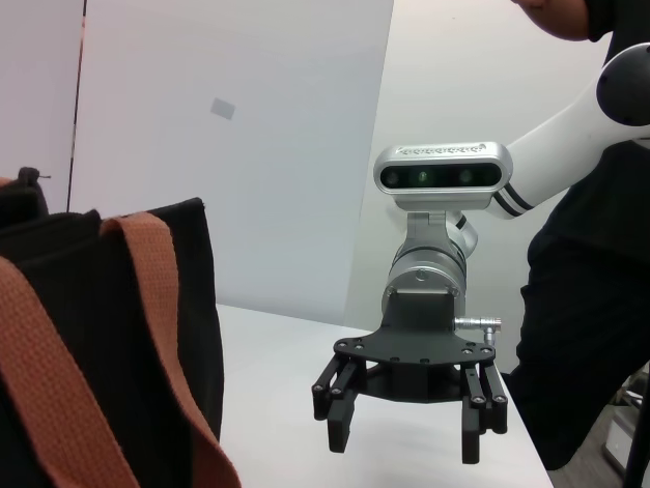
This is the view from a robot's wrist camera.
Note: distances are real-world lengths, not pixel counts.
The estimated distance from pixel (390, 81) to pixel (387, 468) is 1460 mm.
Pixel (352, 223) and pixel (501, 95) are 1120 mm apart.
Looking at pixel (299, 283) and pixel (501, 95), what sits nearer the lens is pixel (299, 283).
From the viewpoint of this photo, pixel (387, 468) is 487 mm away.
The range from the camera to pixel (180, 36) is 812 mm.
